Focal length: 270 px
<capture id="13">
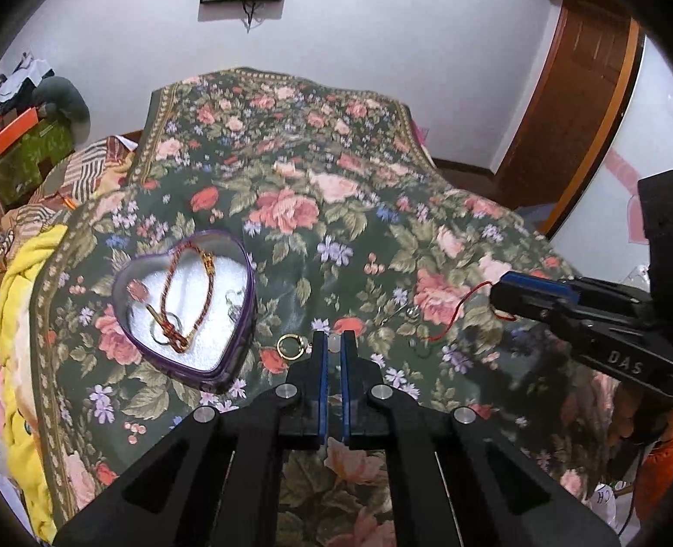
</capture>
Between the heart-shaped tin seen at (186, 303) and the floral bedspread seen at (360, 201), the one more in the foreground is the heart-shaped tin.
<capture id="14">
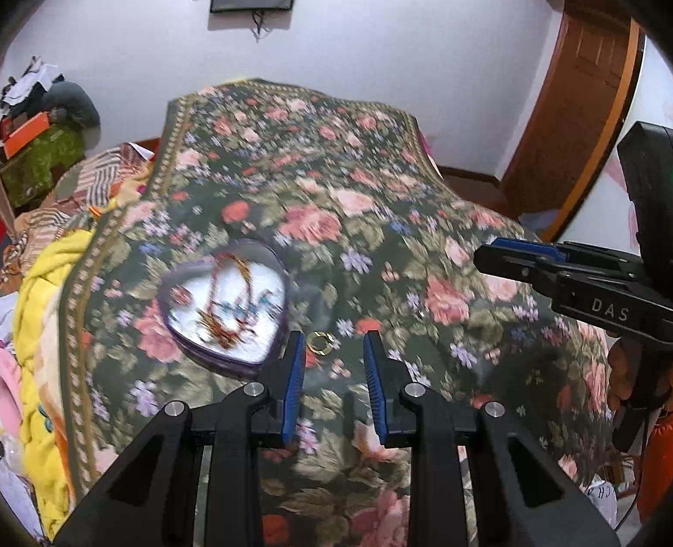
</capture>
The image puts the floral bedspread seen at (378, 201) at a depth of 319 millimeters.
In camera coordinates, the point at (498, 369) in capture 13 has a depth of 177 millimeters.
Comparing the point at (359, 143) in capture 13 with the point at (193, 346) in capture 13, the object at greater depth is the point at (359, 143) in capture 13.
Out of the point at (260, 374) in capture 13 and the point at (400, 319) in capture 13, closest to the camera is the point at (260, 374) in capture 13.
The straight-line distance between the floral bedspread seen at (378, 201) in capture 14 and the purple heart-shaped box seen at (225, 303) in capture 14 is 220 millimeters.
